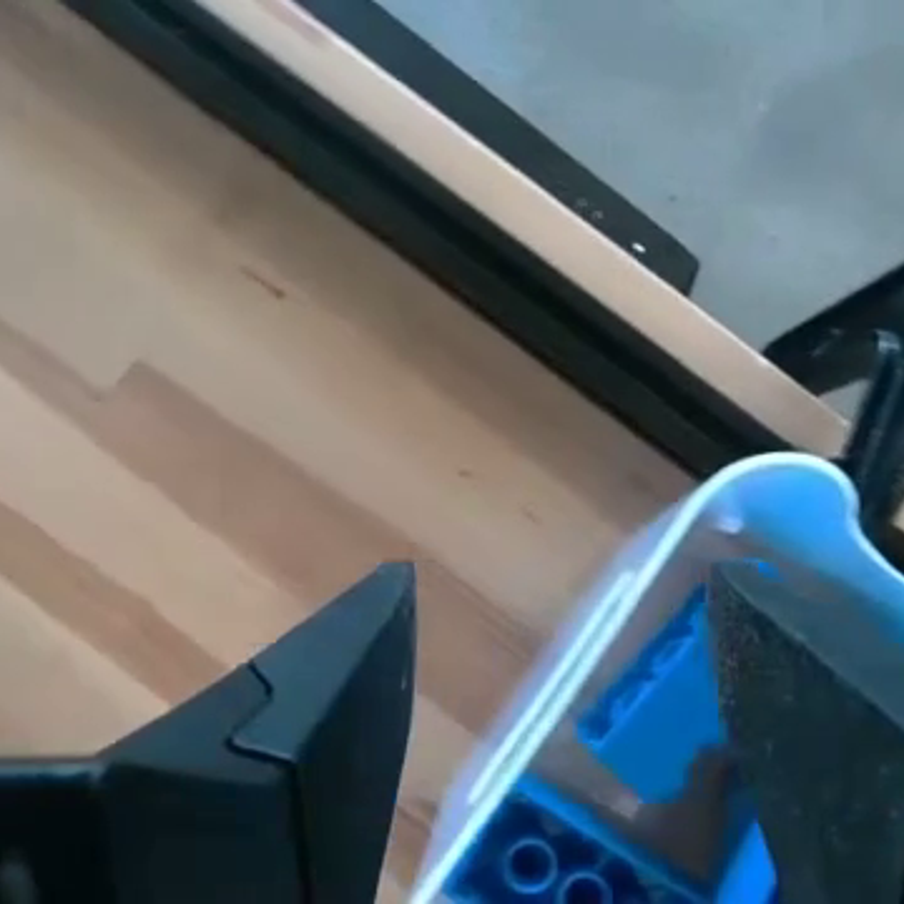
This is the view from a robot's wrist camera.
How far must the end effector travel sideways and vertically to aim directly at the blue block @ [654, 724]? 1.2 inches right / 3.3 inches down
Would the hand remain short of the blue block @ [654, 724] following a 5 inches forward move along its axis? No
